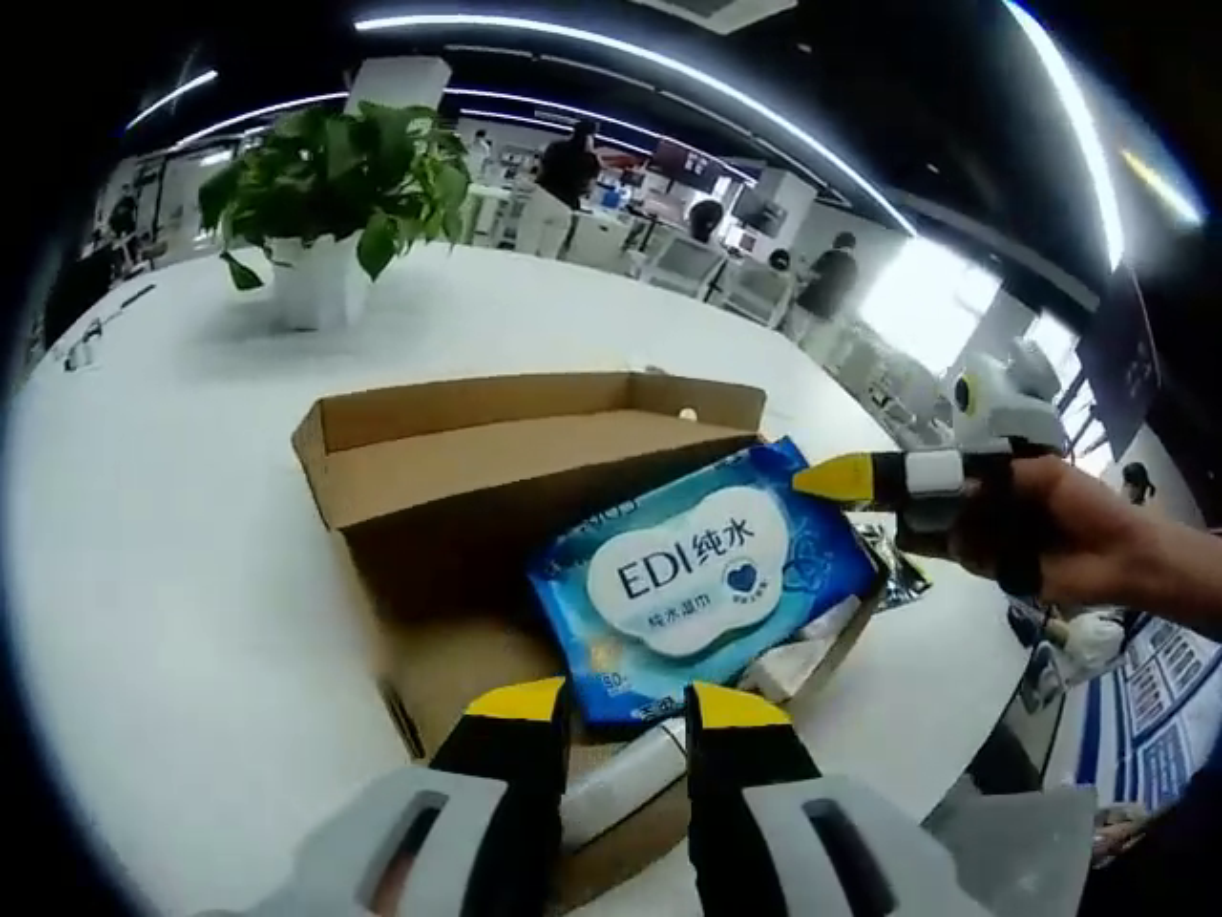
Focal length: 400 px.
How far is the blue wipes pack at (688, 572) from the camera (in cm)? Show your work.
Physical span ≈ 10.3 cm
Edges: (643, 496), (744, 667)
Apparent span = sqrt((744 - 643)^2 + (667 - 496)^2) = 199 px
Distance = focal length * physical span / apparent span = 400 * 10.3 / 199 = 20.7 cm
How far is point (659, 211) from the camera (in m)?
2.559
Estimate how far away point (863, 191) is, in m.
3.198
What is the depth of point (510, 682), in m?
0.190
